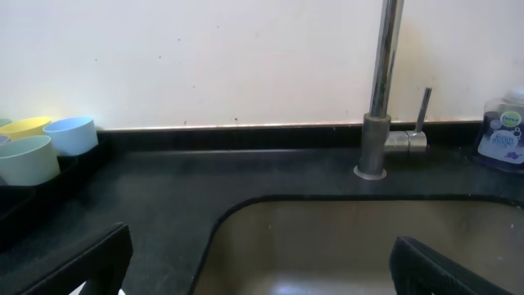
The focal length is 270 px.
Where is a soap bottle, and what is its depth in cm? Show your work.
Location: (501, 132)
Edges: (499, 98), (499, 169)
Apparent size = 169 − 98 = 71 px
Actual size ≈ 10.6 cm
Distance from the camera = focal length × actual size ÷ apparent size = 270 × 10.6 ÷ 71 = 40.3 cm
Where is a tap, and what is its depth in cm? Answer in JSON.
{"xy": [381, 91], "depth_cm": 35.3}
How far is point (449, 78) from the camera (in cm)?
43.8
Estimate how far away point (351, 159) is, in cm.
44.8
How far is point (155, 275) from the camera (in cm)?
27.2
